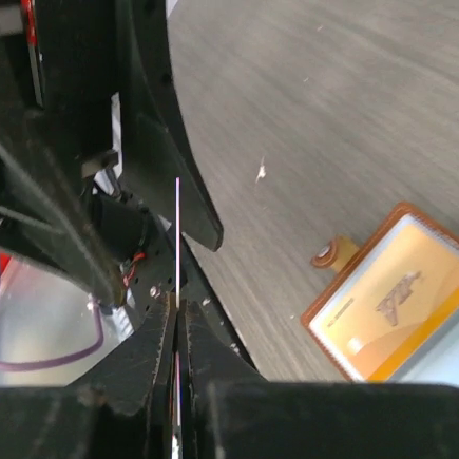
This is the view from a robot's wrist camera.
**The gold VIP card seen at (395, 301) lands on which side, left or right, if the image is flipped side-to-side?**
Left

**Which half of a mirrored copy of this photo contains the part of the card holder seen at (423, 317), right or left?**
Left

